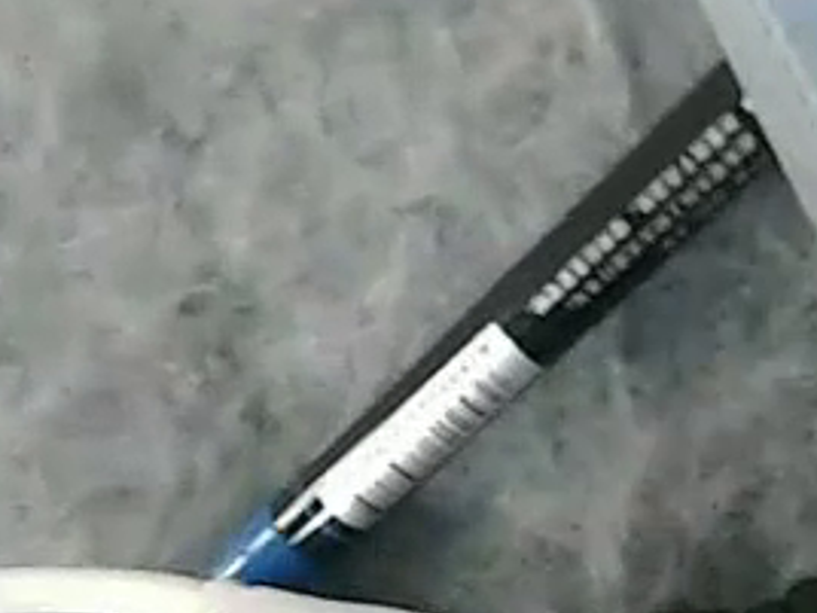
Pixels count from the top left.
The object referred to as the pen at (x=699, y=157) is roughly 8.2 centimetres long.
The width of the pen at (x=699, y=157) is 1.1 centimetres.
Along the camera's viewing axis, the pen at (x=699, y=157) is 14.5 centimetres out.
